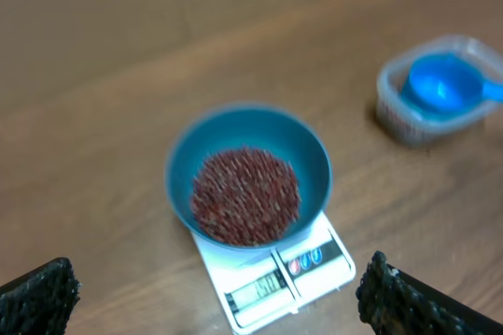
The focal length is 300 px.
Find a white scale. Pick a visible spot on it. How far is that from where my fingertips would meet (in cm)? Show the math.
Where the fingertips would meet: pixel (221, 276), depth ≈ 9.5 cm
White scale: pixel (272, 280), depth ≈ 33.4 cm
Forward = object depth - fingertip depth = 33.4 - 9.5 = 23.9 cm
Right of the fingertips ≈ 5.3 cm
Down from the fingertips ≈ 8.9 cm
Total distance = √(forward² + right² + down²) = √(23.9² + 5.3² + 8.9²) = 26.0 cm
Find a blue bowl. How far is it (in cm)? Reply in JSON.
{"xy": [255, 126], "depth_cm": 36.7}
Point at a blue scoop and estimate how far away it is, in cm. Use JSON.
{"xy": [448, 87], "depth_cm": 41.5}
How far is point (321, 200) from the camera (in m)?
0.295
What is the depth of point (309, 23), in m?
0.569
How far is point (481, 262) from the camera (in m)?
0.344
